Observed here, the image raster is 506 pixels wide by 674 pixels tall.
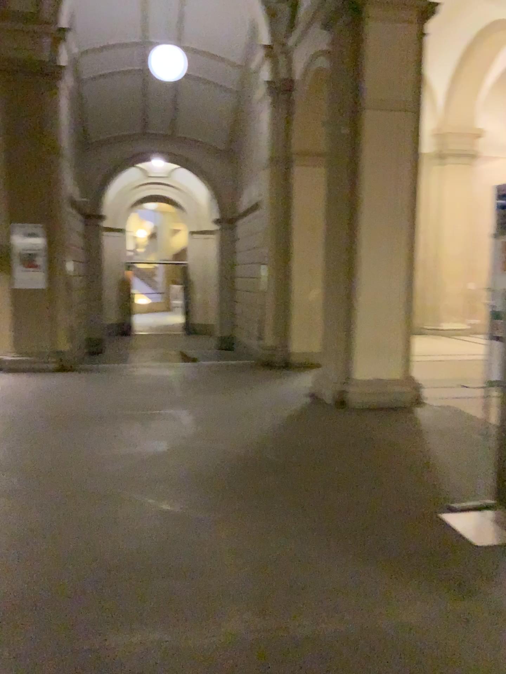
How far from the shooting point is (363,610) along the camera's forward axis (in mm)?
2365

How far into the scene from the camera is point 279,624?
7.45ft

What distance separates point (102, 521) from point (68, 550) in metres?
0.34

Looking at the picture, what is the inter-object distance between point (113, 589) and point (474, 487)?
2.46 m

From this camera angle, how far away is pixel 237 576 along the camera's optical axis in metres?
2.61

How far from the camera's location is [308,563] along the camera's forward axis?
2742mm

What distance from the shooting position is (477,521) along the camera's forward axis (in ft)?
10.0

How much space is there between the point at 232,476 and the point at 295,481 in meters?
0.44

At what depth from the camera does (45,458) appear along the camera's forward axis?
4195mm

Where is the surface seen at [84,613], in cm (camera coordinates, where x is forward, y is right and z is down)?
(232, -69, 117)

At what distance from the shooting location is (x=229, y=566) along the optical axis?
270cm

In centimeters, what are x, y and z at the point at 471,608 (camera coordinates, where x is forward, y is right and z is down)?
(240, 94, 119)

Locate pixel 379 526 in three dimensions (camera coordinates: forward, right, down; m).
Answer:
(3.16, 0.72, 1.11)

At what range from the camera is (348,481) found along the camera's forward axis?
3.82m

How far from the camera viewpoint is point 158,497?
3.51m
